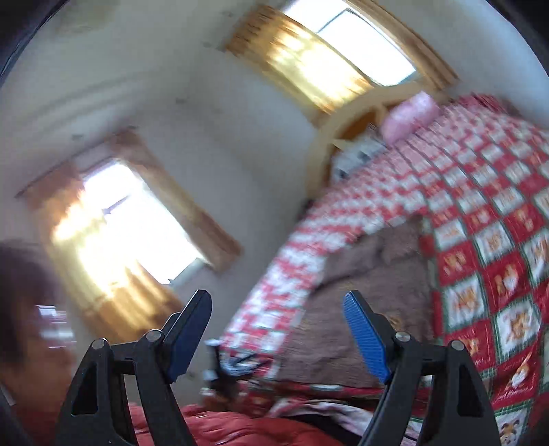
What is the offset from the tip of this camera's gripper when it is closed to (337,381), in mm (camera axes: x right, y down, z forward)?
(121, 255, 207)

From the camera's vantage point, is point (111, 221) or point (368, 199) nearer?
point (368, 199)

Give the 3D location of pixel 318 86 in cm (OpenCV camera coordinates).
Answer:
(41.7, -147.9, 166.6)

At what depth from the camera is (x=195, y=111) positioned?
8.108ft

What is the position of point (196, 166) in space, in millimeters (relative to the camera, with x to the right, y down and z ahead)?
(-937, -826, 2267)

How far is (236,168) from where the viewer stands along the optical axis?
103.29 inches

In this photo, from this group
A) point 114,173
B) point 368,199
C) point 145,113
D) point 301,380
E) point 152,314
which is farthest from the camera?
point 145,113

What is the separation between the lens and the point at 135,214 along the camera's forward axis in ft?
5.769

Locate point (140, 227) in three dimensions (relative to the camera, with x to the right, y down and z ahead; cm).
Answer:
(-131.9, -8.5, 174.5)

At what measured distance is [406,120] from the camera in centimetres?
116.2

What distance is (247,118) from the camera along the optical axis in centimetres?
226.2

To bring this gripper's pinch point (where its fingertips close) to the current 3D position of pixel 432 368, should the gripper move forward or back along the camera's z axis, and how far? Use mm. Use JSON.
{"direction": "back", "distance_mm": 77}

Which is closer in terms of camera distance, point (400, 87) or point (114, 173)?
point (400, 87)

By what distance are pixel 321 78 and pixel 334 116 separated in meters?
0.424

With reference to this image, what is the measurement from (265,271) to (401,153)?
5.596 feet

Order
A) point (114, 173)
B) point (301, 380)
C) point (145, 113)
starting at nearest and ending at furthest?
1. point (301, 380)
2. point (114, 173)
3. point (145, 113)

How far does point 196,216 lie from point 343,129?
5.489 feet

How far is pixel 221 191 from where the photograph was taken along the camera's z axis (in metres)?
2.325

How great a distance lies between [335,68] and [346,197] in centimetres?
136.4

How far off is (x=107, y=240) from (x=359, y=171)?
224.3 centimetres

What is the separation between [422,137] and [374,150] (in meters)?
0.542

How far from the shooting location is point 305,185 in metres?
2.446

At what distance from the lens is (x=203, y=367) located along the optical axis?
1517 mm

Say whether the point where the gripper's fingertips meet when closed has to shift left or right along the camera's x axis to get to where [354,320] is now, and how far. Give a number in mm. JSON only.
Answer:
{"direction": "right", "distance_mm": 39}

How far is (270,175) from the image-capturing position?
259.7cm

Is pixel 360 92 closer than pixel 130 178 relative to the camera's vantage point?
Yes

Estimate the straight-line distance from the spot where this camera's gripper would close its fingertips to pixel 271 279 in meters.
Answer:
1.039
